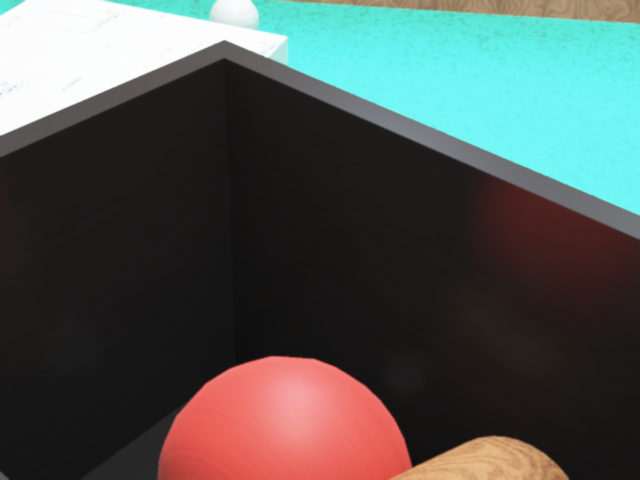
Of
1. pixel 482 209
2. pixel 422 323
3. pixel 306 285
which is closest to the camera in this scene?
pixel 482 209

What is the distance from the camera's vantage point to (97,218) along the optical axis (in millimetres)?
354

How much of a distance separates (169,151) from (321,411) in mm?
143

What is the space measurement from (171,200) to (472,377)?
138mm

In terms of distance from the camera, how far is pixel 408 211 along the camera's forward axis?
341 mm

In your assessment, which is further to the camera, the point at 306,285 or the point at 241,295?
the point at 241,295

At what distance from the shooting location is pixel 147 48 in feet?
2.069

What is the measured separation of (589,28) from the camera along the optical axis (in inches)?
32.15

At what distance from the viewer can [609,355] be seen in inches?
12.14

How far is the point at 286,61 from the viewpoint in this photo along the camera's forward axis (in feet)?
2.167

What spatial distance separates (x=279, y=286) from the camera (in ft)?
1.363

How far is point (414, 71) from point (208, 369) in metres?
0.371

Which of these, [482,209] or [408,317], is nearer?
[482,209]

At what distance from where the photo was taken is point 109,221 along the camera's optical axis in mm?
360

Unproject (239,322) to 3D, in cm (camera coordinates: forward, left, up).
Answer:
(45.1, 3.8, -3.9)

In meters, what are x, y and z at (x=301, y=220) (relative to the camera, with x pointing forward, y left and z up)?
(0.384, 0.008, 0.008)

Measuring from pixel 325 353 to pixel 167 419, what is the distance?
0.279 ft

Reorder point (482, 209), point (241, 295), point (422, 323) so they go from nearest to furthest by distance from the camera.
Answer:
1. point (482, 209)
2. point (422, 323)
3. point (241, 295)

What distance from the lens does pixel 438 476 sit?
0.236m

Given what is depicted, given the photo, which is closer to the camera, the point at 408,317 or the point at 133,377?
the point at 408,317

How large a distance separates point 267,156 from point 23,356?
121 mm

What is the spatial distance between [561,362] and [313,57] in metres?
0.481

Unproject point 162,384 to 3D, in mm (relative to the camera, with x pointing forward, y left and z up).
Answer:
(430, 71, -66)
